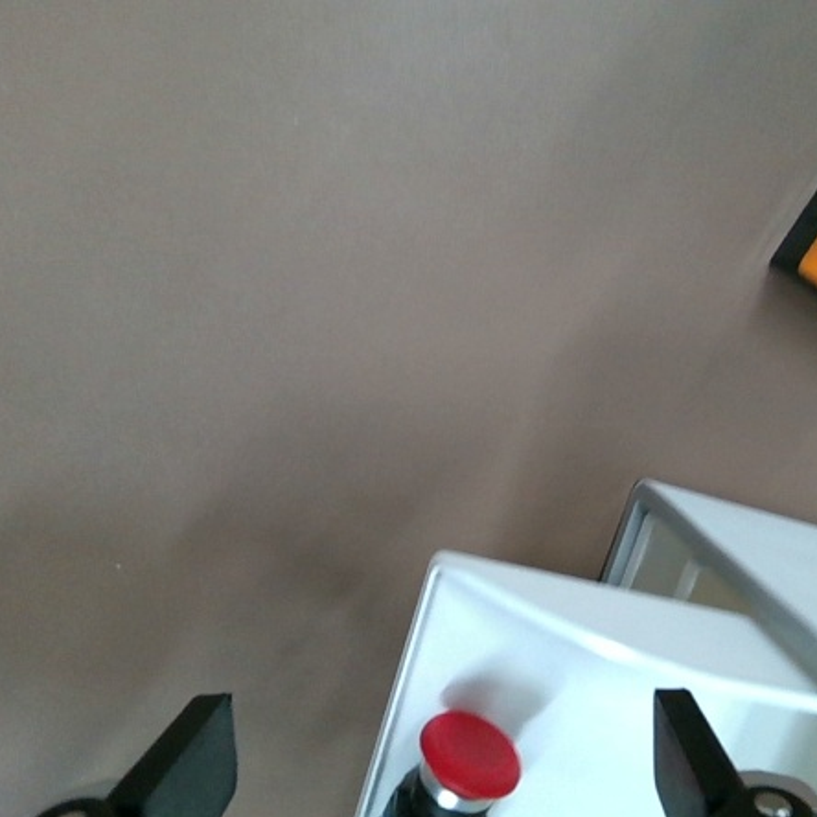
Query: Does pointing the jaws straight at the red cap require an upward or a downward shift in the gripper camera image?
Result: Down
Query: Sideways move to line up with the red cap, please.
Result: 0.5 cm right
Query: Tell me how far into the scene the red cap sits, measured from the camera.
Result: 24.6 cm
